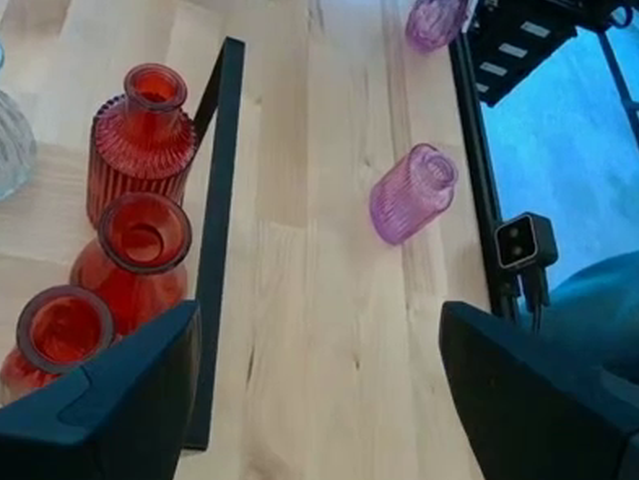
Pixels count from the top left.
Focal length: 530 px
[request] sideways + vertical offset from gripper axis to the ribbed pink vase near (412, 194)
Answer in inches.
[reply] Right by 4.2 in; down by 2.6 in.
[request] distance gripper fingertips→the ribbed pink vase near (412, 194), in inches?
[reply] Approximately 13.6 in.
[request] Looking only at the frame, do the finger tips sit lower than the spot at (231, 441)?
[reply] No.
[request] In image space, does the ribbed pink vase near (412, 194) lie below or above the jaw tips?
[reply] Above.
